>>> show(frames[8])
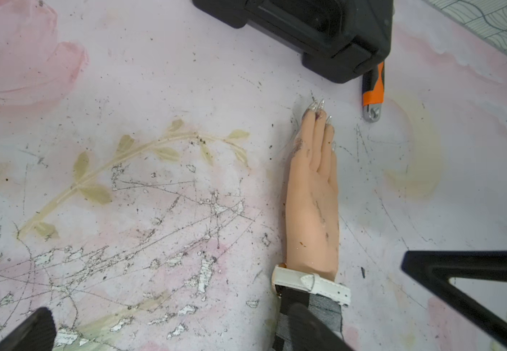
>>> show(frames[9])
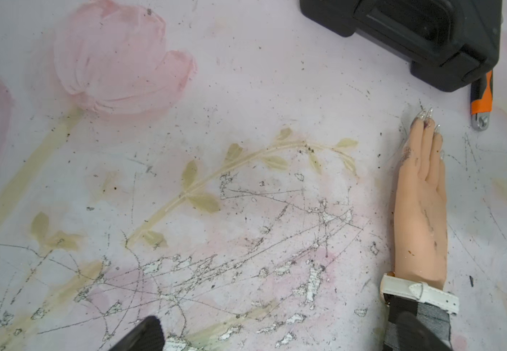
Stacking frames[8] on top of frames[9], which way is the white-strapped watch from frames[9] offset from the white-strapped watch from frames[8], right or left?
right
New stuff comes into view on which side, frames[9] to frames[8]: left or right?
right
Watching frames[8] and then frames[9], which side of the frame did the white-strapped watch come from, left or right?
left
